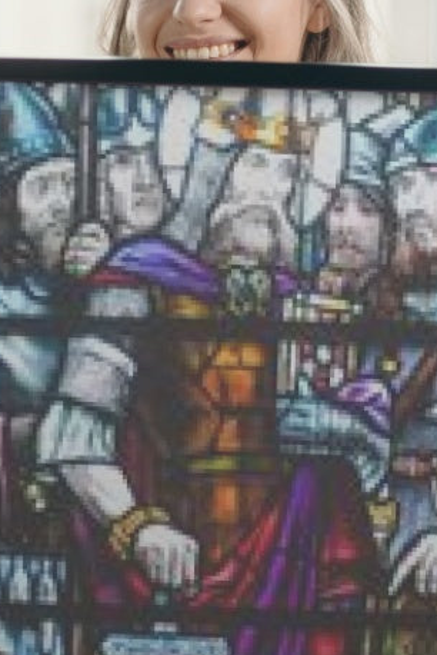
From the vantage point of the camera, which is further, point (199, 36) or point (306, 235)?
point (199, 36)

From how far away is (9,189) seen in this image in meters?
0.89

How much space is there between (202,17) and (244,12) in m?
0.04

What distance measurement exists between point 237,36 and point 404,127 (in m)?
0.25

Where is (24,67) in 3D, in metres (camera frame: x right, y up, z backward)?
(-0.11, 0.15, -0.88)

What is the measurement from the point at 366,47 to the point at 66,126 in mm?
379

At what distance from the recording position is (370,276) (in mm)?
885

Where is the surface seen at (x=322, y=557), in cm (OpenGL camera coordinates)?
(6, -13, -90)

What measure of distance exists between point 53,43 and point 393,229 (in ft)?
5.98

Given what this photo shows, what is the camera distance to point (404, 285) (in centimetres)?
88

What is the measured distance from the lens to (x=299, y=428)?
895mm

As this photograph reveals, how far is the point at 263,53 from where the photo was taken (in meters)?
1.10

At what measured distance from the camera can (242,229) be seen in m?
0.89

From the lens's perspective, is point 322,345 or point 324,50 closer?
point 322,345

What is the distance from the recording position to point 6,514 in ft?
2.98

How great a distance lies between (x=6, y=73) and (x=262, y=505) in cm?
29

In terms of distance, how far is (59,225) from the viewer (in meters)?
0.89

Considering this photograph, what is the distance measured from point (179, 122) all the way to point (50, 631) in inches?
12.1

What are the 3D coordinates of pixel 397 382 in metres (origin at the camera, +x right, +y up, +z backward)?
(0.10, -0.03, -0.89)

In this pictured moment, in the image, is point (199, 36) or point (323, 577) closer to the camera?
point (323, 577)

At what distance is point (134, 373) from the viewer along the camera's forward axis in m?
0.89
